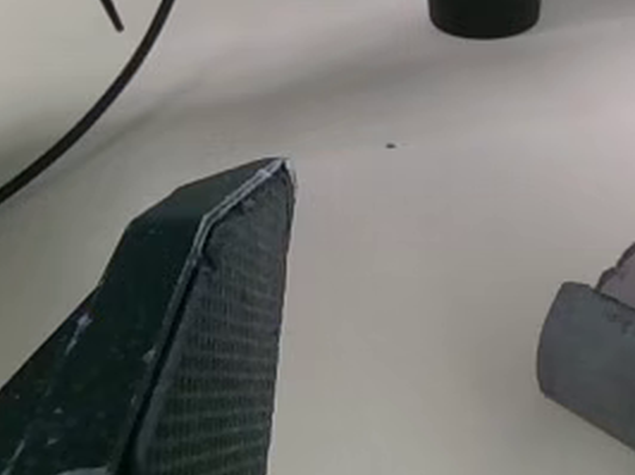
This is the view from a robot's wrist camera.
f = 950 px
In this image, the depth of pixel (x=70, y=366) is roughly 6.9 cm.
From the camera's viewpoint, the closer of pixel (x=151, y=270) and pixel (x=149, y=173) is pixel (x=151, y=270).
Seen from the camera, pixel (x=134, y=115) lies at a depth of 42.9 cm.
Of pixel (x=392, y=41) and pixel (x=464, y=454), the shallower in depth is pixel (x=464, y=454).
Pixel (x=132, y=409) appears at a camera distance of 6.5 cm.
